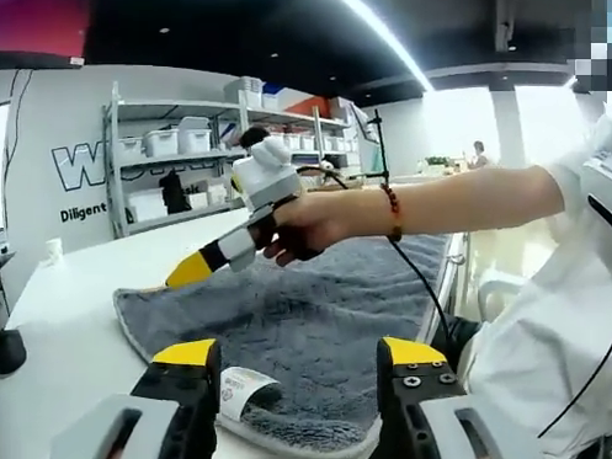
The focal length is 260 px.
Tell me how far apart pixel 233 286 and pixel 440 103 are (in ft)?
18.960

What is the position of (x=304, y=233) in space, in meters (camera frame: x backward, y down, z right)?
(-0.298, 0.004, -0.001)

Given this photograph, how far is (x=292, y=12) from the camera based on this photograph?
2160 millimetres

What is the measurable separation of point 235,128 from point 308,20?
1.698 meters

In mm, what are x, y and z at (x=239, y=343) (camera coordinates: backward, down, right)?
(-213, 103, -59)

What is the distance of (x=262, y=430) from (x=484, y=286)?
541mm

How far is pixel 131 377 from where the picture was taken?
0.163 metres

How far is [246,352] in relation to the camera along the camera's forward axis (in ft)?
0.657

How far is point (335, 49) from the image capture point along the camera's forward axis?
10.290 ft

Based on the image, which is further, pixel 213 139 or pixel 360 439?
pixel 213 139

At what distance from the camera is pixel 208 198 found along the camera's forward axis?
277.9cm

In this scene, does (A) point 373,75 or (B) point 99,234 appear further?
(A) point 373,75

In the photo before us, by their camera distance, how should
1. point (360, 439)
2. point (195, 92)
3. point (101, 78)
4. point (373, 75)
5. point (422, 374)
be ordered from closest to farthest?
point (422, 374), point (360, 439), point (101, 78), point (195, 92), point (373, 75)

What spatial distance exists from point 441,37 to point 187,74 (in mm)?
3713

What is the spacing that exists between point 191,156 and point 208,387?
2.538 meters

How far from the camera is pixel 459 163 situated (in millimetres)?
3364

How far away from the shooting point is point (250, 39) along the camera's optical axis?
255.0 cm

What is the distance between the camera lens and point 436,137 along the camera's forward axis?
15.592 ft

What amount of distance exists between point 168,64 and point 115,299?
344.2cm

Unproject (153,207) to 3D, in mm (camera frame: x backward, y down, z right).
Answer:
(-2167, -209, -1447)

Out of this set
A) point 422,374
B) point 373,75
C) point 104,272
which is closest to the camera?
point 422,374

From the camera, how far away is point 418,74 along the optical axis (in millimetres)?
3711

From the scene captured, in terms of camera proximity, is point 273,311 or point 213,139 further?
point 213,139
